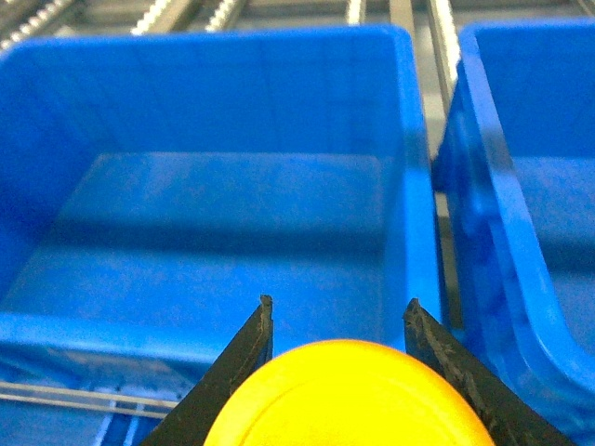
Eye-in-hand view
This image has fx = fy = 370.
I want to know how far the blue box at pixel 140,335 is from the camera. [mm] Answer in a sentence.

The blue box at pixel 140,335 sits about 181 mm away.

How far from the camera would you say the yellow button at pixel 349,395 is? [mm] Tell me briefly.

62 mm, roughly.

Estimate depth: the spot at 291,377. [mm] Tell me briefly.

Maybe 66 mm.

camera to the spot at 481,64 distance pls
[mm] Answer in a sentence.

I'd say 295 mm.

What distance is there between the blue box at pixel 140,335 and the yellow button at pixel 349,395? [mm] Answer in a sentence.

I'd say 150 mm.

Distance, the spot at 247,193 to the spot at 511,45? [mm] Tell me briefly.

308 mm or so.

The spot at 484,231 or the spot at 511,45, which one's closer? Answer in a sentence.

The spot at 484,231 is nearer.

